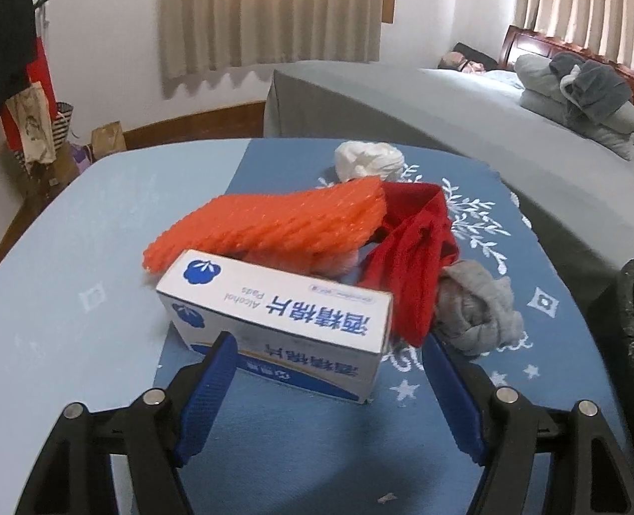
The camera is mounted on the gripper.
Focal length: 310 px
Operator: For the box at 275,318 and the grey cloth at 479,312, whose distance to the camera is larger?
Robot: The grey cloth is the more distant one.
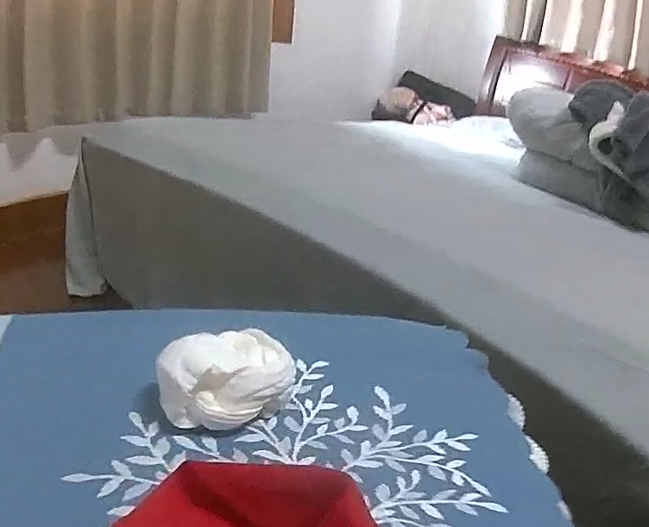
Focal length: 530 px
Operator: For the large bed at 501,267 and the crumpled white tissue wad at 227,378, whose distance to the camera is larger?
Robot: The large bed is the more distant one.
